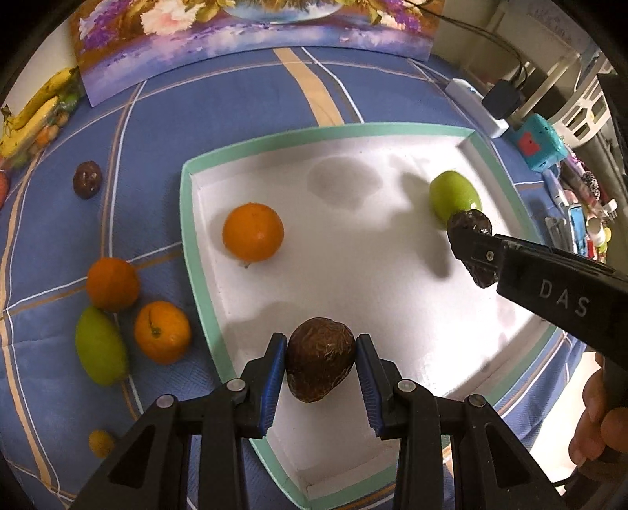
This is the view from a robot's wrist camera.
Operator: How far away does pixel (184, 166) sit from the point where this was shot in centimetres?
Robot: 12.2 cm, roughly.
Operator: Tell me the distance between pixel (182, 319) and pixel (159, 133). I need it in centimetres.
Robot: I'd say 17.6 cm.
Operator: For this image, determine the depth of pixel (159, 133). I need it in centimetres.
Robot: The camera is 15.7 cm from pixel (159, 133).
Operator: Give me the range from the camera to pixel (256, 282). I need it in centimetres.
Robot: Around 14.1 cm.
Operator: Estimate the distance between the camera and pixel (427, 260). I need it in centimetres.
Robot: Maybe 16.4 cm.
Operator: distance from camera to pixel (354, 288) in centimetres?
Robot: Somewhere near 14.9 cm.
Operator: Check if pixel (182, 319) is closer to camera than pixel (378, 157). True or false?
Robot: True.
Operator: How far is pixel (354, 288) located from pixel (378, 157) in centimetres?
Robot: 11.6 cm or so.
